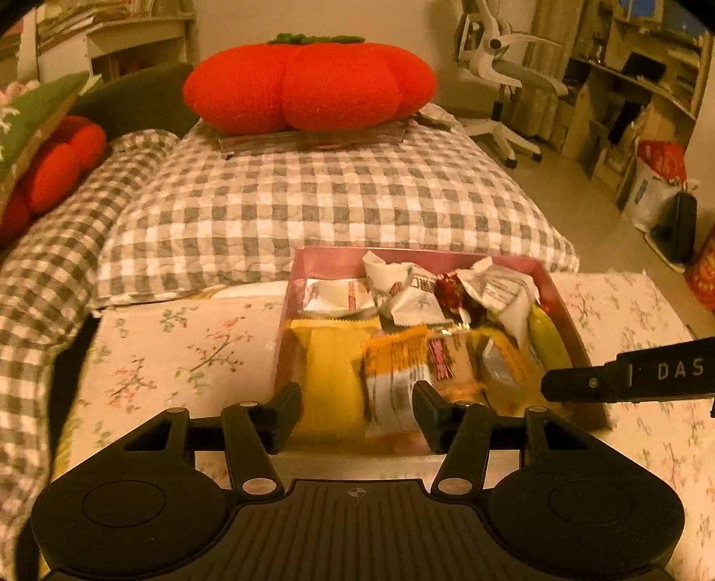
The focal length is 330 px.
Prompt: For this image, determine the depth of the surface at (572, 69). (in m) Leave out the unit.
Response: 1.382

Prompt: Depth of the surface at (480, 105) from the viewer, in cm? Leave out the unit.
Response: 181.5

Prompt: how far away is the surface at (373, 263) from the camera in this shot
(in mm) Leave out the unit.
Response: 283

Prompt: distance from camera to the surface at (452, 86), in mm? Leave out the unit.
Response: 1731

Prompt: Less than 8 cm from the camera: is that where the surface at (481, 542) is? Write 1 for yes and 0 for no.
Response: 1

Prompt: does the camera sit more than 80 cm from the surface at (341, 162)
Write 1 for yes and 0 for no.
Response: 0

